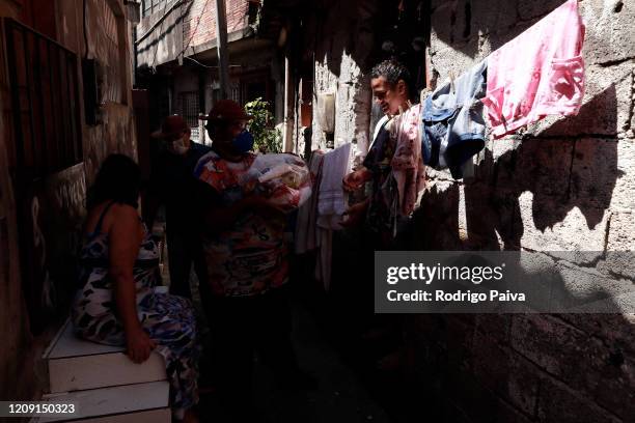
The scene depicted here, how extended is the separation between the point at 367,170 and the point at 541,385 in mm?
1641

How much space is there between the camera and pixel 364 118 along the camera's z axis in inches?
210

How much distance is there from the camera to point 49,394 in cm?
217

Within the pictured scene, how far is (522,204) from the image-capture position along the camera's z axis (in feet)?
7.86

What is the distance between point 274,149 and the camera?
384 inches

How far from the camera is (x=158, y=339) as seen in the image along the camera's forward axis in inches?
91.7

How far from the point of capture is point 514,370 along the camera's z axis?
2488 mm

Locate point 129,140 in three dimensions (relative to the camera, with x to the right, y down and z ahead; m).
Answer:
(-2.39, -0.90, 6.11)

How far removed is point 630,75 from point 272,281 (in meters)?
2.21

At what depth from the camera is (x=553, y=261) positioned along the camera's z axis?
7.34 feet

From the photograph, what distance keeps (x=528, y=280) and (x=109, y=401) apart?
6.76 feet

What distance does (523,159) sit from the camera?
239 centimetres

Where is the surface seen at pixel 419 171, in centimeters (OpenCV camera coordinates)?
(63, -25, 298)

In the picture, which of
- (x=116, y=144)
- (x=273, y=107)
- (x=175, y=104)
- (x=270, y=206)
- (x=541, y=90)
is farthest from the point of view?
(x=175, y=104)

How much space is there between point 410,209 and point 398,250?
0.60m

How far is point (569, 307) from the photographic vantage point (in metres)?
2.17

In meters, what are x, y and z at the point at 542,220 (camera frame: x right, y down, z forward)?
(1.06, 0.04, 2.28)

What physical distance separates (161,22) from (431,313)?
51.8 feet

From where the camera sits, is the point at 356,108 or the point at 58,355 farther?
the point at 356,108

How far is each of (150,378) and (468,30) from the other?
2.56 meters

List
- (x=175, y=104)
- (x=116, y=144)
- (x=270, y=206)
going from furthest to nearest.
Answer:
(x=175, y=104), (x=116, y=144), (x=270, y=206)

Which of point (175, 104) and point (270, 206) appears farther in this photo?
point (175, 104)

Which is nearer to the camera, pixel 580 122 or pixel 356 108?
pixel 580 122
